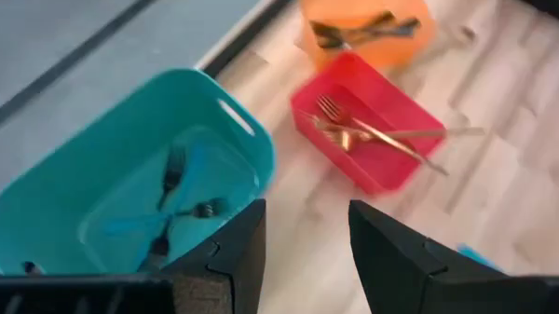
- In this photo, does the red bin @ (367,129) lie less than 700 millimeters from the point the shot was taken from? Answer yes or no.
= yes
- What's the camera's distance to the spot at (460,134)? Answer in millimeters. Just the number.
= 464
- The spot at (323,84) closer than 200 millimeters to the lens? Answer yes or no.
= no
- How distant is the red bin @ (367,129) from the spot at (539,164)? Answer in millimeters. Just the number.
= 276
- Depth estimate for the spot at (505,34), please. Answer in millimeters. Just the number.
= 528
